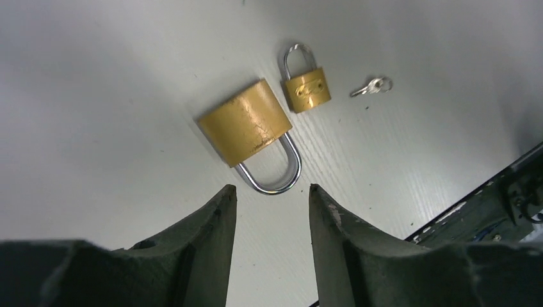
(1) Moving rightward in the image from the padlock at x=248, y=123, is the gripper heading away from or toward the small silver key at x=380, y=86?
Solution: Toward
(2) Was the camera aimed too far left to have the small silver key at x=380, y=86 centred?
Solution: Yes
